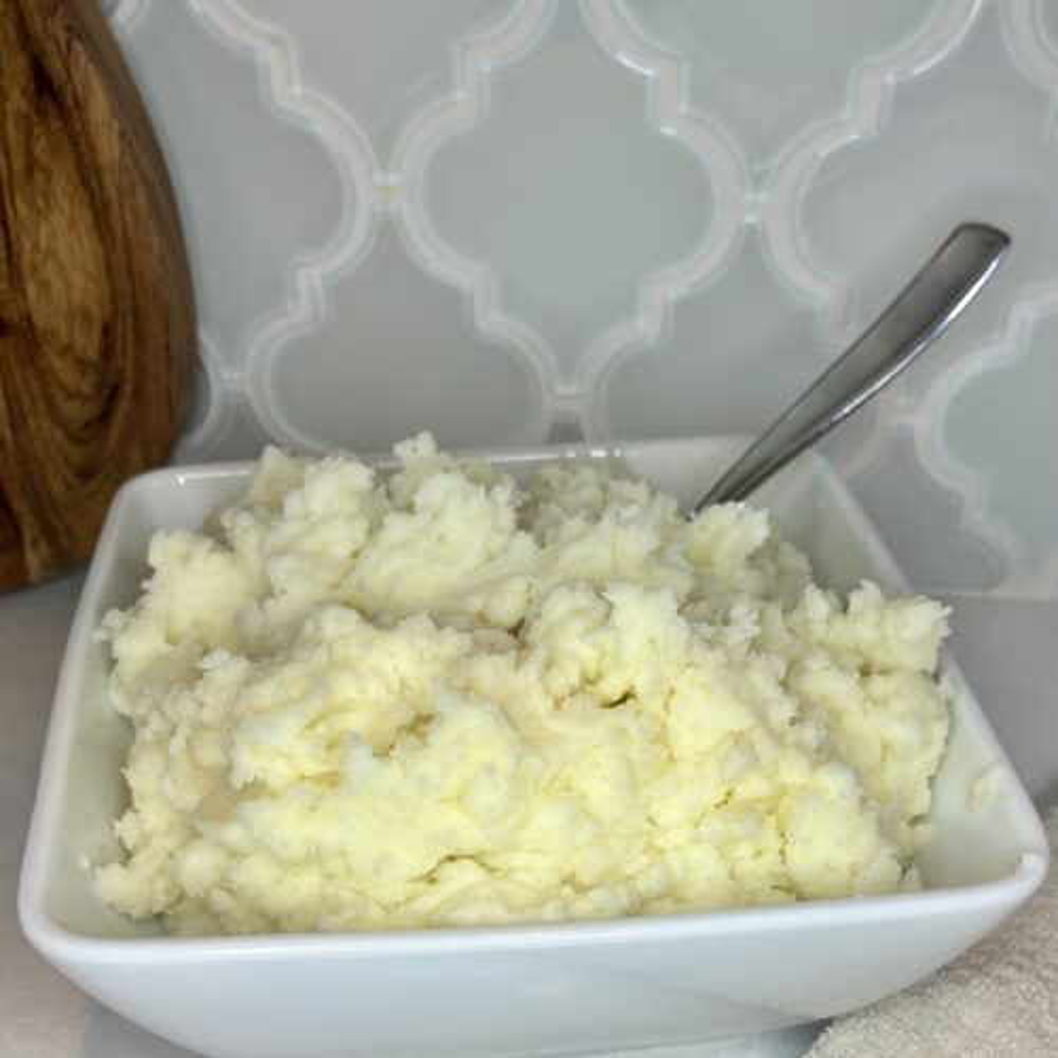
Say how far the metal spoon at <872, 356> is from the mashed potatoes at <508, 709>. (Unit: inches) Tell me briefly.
About 7.0 inches.
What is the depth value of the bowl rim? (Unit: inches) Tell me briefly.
Estimated at 18.4 inches.
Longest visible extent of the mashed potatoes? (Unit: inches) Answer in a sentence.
I'd guess 7.6 inches.
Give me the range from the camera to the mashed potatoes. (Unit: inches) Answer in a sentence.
The mashed potatoes sit about 20.2 inches away.
